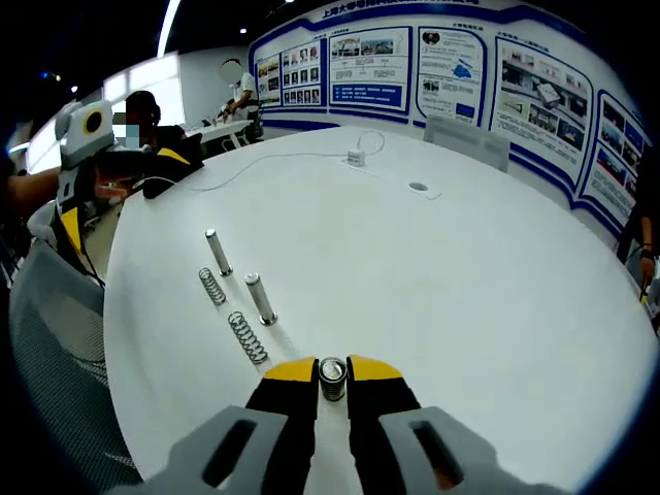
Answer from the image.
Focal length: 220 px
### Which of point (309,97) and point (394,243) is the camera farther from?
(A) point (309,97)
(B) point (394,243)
A

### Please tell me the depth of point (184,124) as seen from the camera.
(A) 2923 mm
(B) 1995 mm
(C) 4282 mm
A

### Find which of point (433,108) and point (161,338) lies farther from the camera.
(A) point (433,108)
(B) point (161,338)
A

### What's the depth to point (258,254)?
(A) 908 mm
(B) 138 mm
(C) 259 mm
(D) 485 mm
C

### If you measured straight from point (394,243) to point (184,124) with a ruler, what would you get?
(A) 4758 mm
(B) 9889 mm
A

